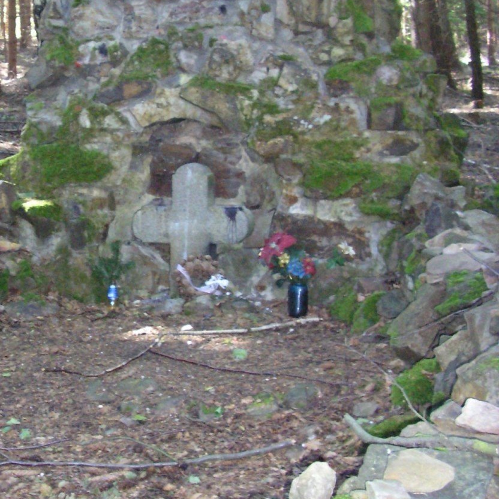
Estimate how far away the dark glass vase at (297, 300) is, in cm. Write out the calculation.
Edge pixels: (297, 282), (297, 318)
Real span: about 27.3 cm
Apparent span = 318 - 282 = 36 px
Focal length: about 770 px
Depth = focal length * real span / apparent span = 770 * 27.3 / 36 = 583.9 cm
